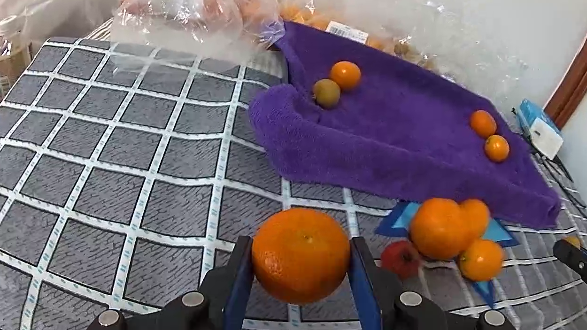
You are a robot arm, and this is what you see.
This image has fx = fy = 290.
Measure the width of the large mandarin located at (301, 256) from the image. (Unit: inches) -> 1.5 inches or so.
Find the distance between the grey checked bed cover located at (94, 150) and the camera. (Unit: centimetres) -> Looks like 14.9 centimetres.
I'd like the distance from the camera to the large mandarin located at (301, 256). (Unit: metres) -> Depth: 0.099 metres.
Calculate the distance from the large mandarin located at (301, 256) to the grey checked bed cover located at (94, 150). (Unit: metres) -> Approximately 0.147 metres.
